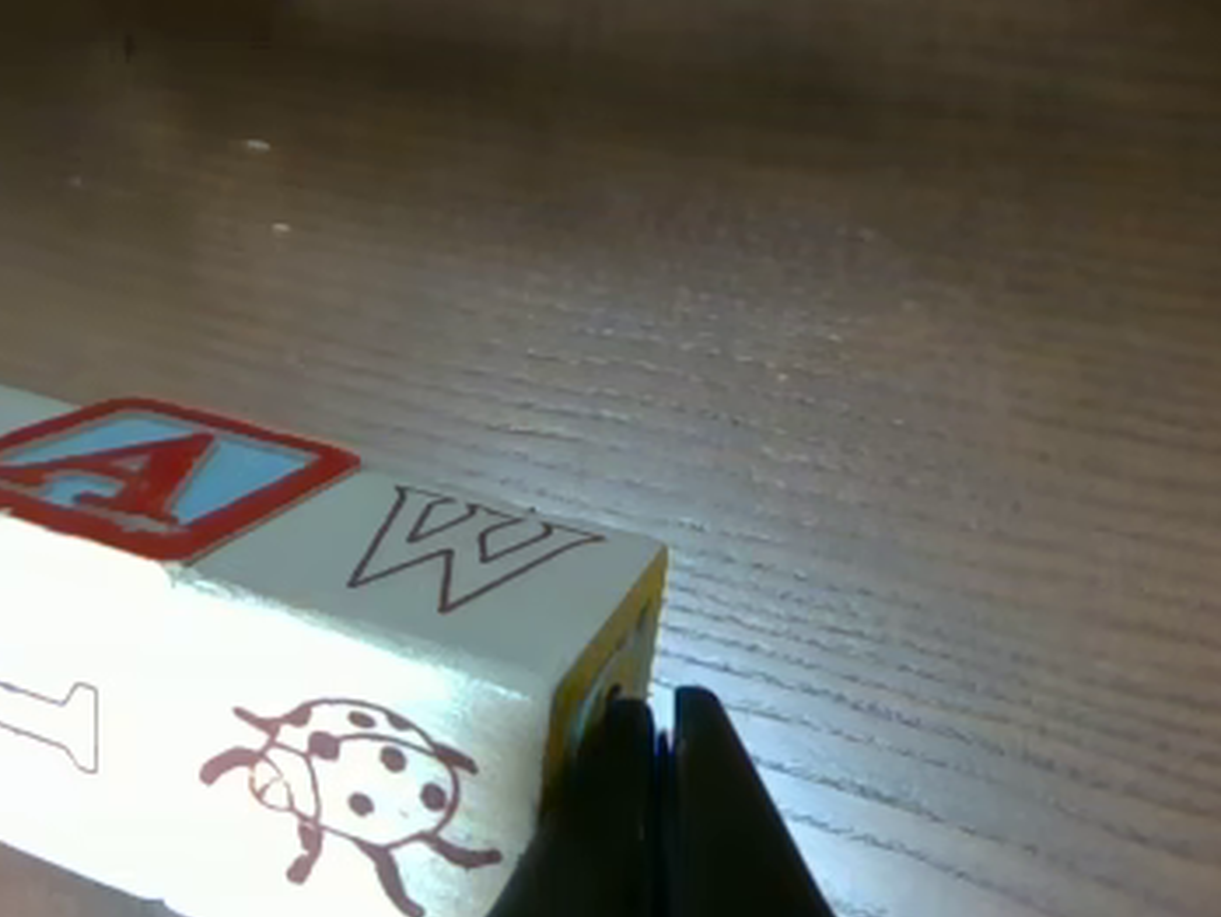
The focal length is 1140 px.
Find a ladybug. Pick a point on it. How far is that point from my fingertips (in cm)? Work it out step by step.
Where the fingertips would meet: pixel (627, 790), depth ≈ 9.5 cm
Ladybug: pixel (355, 775), depth ≈ 8.5 cm
Ahead = object depth - fingertip depth = 8.5 - 9.5 = -1.0 cm
Right of the fingertips ≈ -2.0 cm
Down from the fingertips ≈ -0.5 cm
Straight-line distance = sqrt(ahead^2 + right^2 + down^2) = sqrt((-1.0)^2 + (-2.0)^2 + (-0.5)^2) = 2.3 cm
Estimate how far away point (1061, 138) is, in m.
0.197
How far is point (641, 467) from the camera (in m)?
0.217
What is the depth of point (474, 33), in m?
0.221
